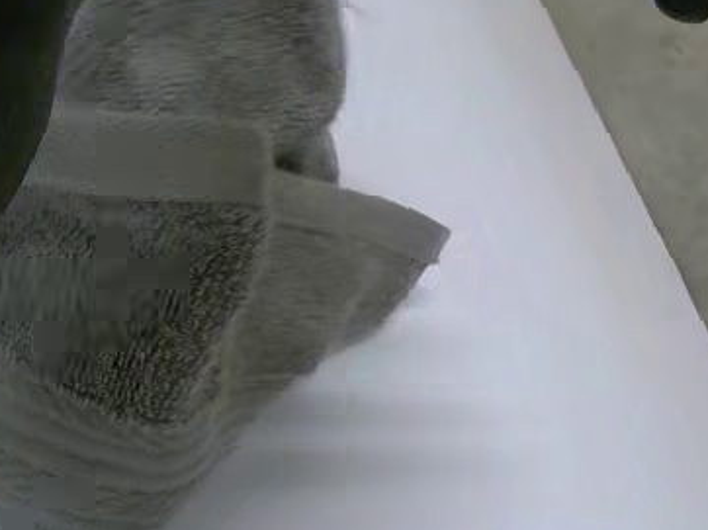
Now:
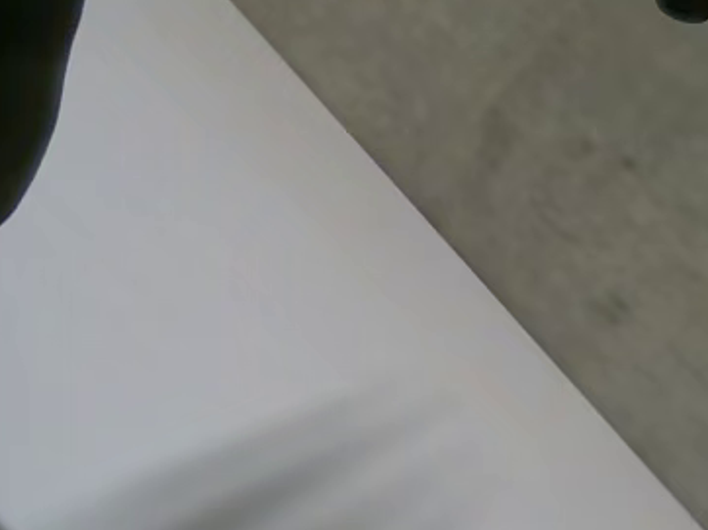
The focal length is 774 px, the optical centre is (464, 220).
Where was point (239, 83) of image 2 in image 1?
[556, 116]
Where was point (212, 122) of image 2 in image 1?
[529, 142]
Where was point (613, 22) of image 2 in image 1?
out of view
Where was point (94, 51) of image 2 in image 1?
[455, 55]
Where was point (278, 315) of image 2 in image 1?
[549, 329]
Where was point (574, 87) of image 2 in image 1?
out of view
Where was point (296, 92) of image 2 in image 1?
[600, 139]
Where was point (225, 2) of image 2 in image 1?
[558, 43]
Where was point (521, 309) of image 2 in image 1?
out of view
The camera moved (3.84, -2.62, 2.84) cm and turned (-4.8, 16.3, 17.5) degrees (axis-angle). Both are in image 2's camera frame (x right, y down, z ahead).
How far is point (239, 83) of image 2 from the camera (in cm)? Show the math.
Same point in image 1: (556, 116)
Lens distortion: small
With the camera's turn undone = (556, 116) rotated by (4.8, -16.3, -17.5) degrees = (290, 58)
Shift in x = 290 - 239 = 51 px
Pixels from centre = 290 - 464 = -174 px
Depth = (focal length * move right - pixels from centre * move ahead) / shift = (774 * 3.84 - (-174) * 2.84) / 51 = (2972.16 - (-494.16)) / 51 = 3466.32 / 51 = 68.0 cm
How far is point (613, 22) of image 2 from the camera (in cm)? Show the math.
Same point in image 1: out of view, so can't triangulate
Depth ≈ 64.0 cm
